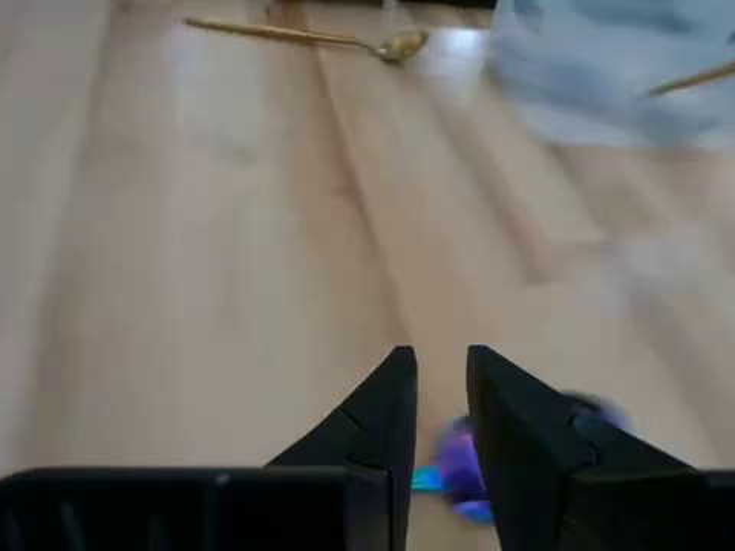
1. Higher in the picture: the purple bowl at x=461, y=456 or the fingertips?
the fingertips
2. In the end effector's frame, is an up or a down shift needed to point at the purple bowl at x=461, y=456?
down
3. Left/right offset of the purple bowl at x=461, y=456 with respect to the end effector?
right 1.0 centimetres
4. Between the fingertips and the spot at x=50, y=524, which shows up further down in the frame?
the spot at x=50, y=524
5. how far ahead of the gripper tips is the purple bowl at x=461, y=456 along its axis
about 4.3 centimetres
